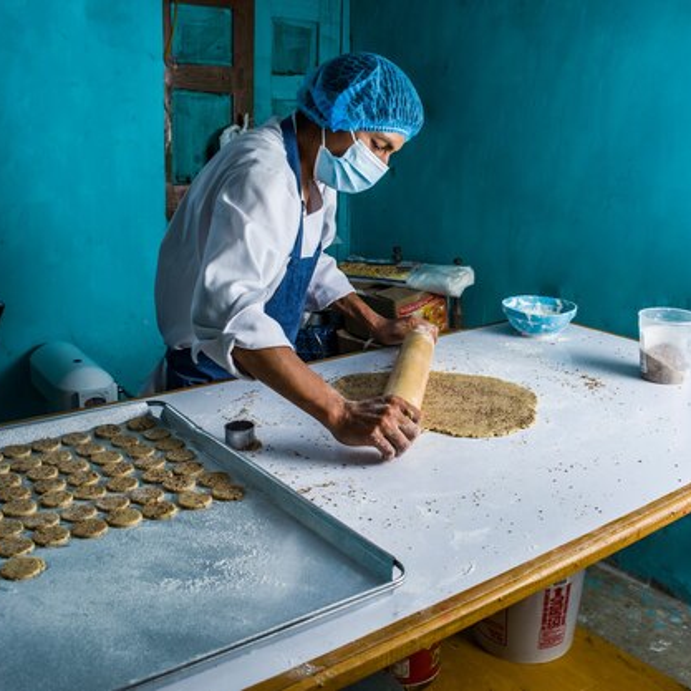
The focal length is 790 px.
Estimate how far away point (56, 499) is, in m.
1.435
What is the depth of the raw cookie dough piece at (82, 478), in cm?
151.4
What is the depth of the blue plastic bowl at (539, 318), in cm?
260.5
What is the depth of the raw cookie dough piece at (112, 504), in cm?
143.9
